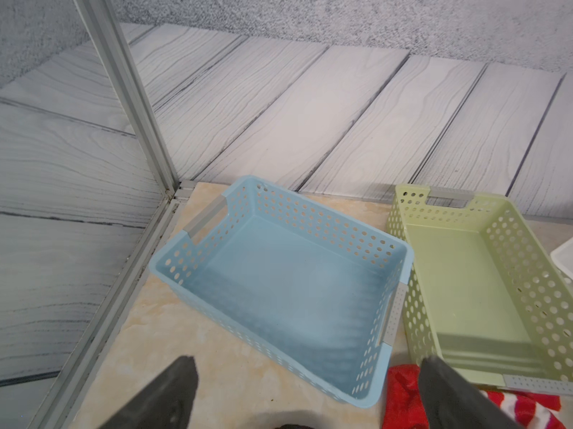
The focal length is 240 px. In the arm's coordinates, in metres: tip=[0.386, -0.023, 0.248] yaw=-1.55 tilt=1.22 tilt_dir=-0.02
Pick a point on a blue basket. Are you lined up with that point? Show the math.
Blue basket: at (294, 274)
Where the gripper would land if lowered straight down: (282, 428)
Gap right in the picture ≈ 0.011 m
Gap up in the picture ≈ 0.184 m
Picture right, in the arm's axes = (cos(yaw), sin(yaw)) = (cos(-1.55), sin(-1.55)) = (0.021, -1.000)
Picture up, in the arm's axes = (-sin(yaw), cos(yaw)) = (1.000, 0.021)
Move = gap right * picture right + gap up * picture up = 0.011 * (0.021, -1.000) + 0.184 * (1.000, 0.021) = (0.184, -0.007) m
Target = tip + move = (0.386, -0.023) + (0.184, -0.007) = (0.570, -0.030) m
Length of the move = sqrt(0.184^2 + (-0.007)^2) = 0.184 m
Lined up (within 0.02 m)? 0.184 >= 0.02, so no
